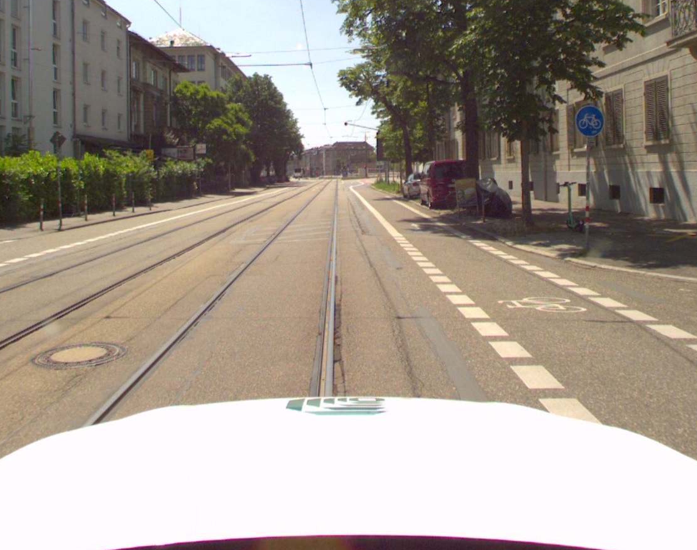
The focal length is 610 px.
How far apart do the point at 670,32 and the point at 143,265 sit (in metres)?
14.4

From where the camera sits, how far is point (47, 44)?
33096 mm

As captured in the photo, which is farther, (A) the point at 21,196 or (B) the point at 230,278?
(A) the point at 21,196

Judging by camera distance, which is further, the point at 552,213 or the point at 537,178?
the point at 537,178

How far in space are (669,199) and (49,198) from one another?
20809 millimetres

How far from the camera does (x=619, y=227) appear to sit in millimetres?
15449

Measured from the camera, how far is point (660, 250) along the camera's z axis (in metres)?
12.0

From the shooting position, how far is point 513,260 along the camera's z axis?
11.2 meters

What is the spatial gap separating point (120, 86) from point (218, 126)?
932 cm

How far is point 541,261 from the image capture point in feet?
36.5

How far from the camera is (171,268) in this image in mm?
10086

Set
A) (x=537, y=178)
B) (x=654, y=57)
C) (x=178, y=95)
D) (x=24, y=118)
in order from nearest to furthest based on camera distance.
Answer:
(x=654, y=57)
(x=537, y=178)
(x=24, y=118)
(x=178, y=95)

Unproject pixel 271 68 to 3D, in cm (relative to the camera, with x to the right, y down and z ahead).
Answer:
(-288, -754, 2136)

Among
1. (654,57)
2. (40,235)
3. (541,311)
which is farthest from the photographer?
(40,235)

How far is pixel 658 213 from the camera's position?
16959 millimetres

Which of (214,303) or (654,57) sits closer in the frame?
(214,303)

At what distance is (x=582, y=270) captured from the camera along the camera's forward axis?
33.7 feet

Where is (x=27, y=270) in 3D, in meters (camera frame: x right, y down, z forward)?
(-5.45, -0.11, 10.17)

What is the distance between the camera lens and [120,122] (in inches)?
1806

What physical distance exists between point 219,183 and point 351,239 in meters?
44.4

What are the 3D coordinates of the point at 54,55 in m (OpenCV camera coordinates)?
(-18.07, -13.19, 34.73)

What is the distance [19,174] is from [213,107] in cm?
3632

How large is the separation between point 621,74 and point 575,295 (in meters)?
13.6
